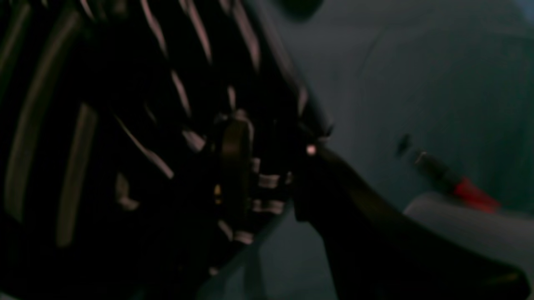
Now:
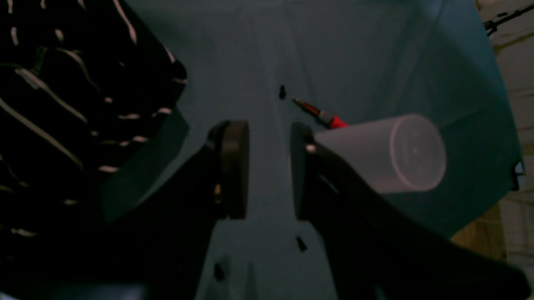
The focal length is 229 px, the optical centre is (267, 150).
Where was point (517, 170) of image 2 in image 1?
out of view
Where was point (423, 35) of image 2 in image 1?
out of view
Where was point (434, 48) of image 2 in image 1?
out of view
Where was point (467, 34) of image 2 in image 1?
out of view
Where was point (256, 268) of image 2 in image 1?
out of view
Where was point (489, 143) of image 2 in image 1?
out of view
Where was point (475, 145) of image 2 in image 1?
out of view
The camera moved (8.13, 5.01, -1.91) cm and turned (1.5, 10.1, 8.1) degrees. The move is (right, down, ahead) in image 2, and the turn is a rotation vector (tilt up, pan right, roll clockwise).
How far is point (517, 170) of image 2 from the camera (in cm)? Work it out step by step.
In image 1: out of view, so can't triangulate
Depth ≈ 54.8 cm
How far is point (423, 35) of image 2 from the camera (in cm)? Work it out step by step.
In image 1: out of view, so can't triangulate
Depth ≈ 46.8 cm
